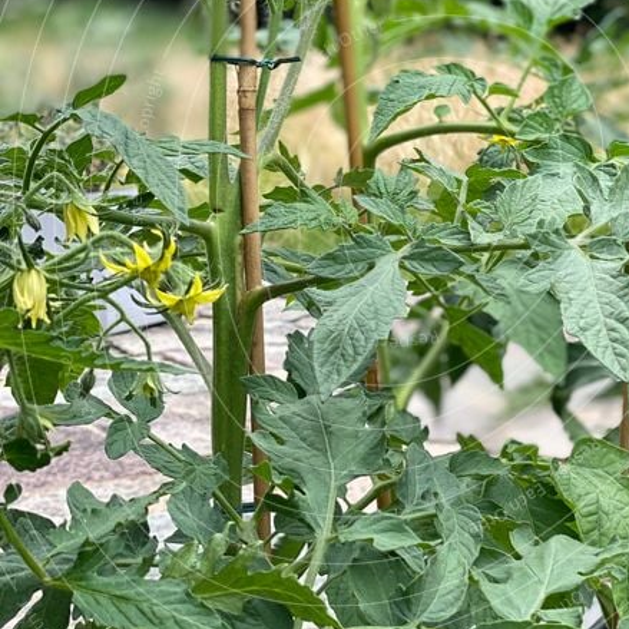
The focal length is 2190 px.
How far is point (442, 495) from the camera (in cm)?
128.8
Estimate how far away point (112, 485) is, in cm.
145.7
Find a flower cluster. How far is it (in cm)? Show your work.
Pixel: (155, 274)
Endpoints: (102, 257), (208, 304)
Apparent span = √((208 - 102)² + (304 - 257)²) = 116 px
True span ≈ 6.4 cm
Distance from the camera = focal length × true span / apparent span = 2190 × 6.4 / 116 = 120.8 cm
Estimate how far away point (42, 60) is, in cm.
145.8
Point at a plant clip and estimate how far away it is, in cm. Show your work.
Pixel: (254, 62)
Endpoints: (209, 59), (300, 60)
Apparent span = √((300 - 209)² + (60 - 59)²) = 91 px
True span ≈ 5.5 cm
Distance from the camera = focal length × true span / apparent span = 2190 × 5.5 / 91 = 132.4 cm
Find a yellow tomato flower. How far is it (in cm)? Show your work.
Pixel: (143, 262)
Endpoints: (106, 268), (172, 258)
Apparent span = √((172 - 106)² + (268 - 258)²) = 67 px
True span ≈ 3.7 cm
Distance from the camera = focal length × true span / apparent span = 2190 × 3.7 / 67 = 120.9 cm
